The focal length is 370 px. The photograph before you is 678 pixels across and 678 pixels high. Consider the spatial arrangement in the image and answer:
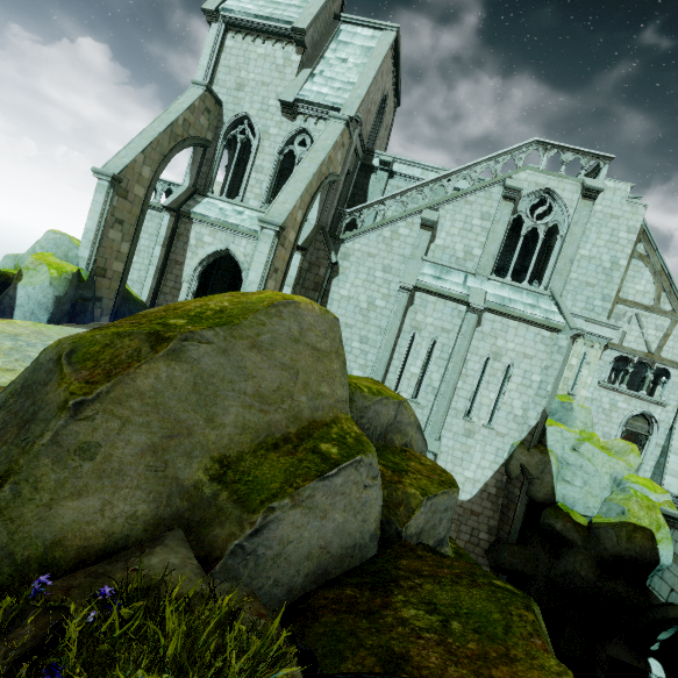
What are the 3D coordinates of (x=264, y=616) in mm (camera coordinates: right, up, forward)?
(-730, -2735, 3634)

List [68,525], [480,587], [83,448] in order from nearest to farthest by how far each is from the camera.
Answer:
[68,525] → [83,448] → [480,587]

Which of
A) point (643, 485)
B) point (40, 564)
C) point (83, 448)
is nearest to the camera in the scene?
point (40, 564)

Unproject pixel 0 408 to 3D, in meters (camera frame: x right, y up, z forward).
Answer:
(-4.10, -0.85, 4.59)

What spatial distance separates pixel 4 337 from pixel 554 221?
2063cm

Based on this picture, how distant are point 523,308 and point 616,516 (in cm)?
850

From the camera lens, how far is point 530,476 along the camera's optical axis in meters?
15.5

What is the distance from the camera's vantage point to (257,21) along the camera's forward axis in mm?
18318

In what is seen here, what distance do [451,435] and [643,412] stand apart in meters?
11.0

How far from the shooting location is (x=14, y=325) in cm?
1146

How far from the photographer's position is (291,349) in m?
6.03

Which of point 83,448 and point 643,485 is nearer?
point 83,448

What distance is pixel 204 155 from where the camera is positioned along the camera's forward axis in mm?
19147

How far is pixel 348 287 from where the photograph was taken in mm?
18565

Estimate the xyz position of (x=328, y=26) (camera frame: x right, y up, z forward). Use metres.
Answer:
(-0.54, 16.54, 19.97)

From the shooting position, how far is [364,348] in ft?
60.4

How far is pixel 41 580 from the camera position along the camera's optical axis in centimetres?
308

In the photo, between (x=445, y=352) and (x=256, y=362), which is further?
(x=445, y=352)

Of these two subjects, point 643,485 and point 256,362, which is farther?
point 643,485

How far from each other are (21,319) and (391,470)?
12.9 metres

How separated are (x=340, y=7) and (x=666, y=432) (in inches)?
1122

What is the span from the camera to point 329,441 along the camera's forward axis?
5532 mm

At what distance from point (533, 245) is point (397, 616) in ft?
75.2
